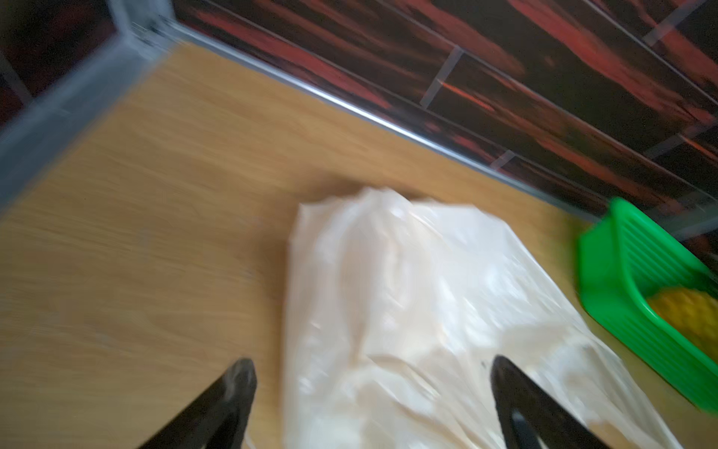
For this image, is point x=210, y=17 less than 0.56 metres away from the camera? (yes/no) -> yes
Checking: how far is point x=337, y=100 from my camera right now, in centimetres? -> around 46.3 centimetres
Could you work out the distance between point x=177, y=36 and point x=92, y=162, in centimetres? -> around 25.3 centimetres
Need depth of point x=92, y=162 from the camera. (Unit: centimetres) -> around 25.5 centimetres
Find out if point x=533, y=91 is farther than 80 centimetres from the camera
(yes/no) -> no
